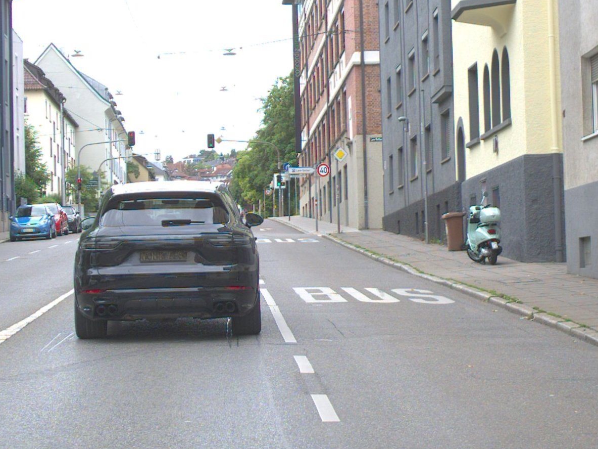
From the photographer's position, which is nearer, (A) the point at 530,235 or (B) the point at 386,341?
(B) the point at 386,341

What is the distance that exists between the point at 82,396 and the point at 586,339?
727 centimetres

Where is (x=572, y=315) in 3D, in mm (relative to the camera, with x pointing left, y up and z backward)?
(-3340, -1099, -21244)

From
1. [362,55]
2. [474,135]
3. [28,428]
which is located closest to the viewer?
[28,428]

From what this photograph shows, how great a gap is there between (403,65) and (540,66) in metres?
26.7

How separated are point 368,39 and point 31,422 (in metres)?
65.3

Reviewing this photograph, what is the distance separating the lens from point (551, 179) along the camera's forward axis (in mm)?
33950

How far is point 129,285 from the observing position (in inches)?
685

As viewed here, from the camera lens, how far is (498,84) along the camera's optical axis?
1559 inches

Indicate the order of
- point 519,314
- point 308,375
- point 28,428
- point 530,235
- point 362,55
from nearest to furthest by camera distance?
point 28,428
point 308,375
point 519,314
point 530,235
point 362,55

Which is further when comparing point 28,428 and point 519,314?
point 519,314

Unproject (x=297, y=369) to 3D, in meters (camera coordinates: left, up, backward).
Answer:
(0.02, -1.28, -15.42)

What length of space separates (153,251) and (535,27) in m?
18.8

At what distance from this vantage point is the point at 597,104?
92.7 feet

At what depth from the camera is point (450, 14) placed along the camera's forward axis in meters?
46.4

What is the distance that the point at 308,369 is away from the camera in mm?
15426

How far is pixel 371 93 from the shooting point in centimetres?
7417

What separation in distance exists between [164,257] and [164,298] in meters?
0.44

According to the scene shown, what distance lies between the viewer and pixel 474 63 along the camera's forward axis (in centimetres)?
4321

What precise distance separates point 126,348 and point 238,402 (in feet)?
15.7

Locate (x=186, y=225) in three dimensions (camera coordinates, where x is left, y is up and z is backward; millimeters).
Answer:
(1130, -11, -17287)

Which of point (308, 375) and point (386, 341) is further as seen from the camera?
point (386, 341)

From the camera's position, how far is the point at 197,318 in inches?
681
